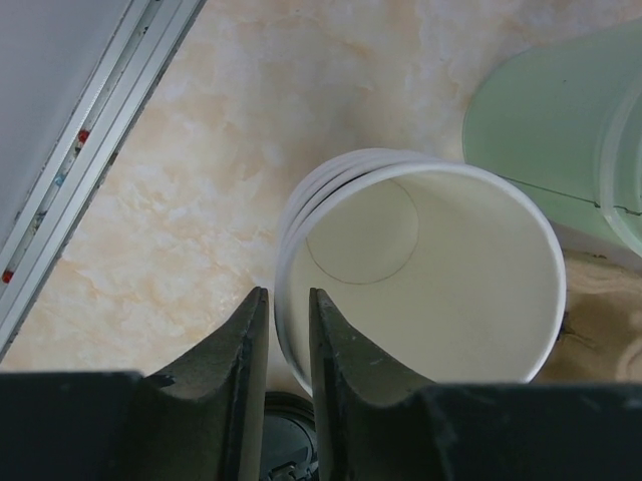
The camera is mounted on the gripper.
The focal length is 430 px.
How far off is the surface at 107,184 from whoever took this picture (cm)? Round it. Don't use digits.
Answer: Twenty-nine centimetres
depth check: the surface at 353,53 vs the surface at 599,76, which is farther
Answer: The surface at 353,53
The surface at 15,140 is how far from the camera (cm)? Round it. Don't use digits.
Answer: Twenty-eight centimetres
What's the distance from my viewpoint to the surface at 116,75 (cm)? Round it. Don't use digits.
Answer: Thirty centimetres
